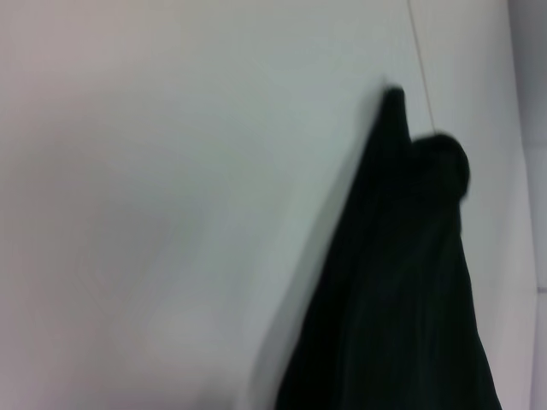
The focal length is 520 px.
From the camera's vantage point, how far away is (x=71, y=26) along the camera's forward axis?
0.130 meters

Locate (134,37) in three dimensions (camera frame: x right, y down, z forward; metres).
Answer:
(-0.038, -0.049, 0.149)

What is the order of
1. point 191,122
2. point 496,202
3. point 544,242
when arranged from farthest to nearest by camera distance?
point 544,242
point 496,202
point 191,122

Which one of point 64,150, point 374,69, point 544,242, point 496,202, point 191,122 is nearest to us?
point 64,150

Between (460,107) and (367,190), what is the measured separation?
0.271 meters

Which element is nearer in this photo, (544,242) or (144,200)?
(144,200)

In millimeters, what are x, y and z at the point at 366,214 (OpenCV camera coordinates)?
(56, 4, 296)

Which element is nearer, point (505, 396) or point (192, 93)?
point (192, 93)

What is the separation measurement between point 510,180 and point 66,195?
80.6 cm

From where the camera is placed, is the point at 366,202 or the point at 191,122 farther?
the point at 366,202

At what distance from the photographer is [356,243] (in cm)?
28.0

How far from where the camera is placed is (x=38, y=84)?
122 mm

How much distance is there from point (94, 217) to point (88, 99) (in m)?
0.030

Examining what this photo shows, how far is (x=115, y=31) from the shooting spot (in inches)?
5.63

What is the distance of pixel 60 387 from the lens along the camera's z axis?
0.126 metres

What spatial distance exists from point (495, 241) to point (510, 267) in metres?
0.147

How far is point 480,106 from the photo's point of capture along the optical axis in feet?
1.998

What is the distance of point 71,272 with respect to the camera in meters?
0.129

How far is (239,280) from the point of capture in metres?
0.192

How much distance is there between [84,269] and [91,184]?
0.072ft

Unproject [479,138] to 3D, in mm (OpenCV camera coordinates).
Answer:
(240, -78, 597)

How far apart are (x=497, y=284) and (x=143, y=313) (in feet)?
2.104

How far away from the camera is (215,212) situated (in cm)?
18.1
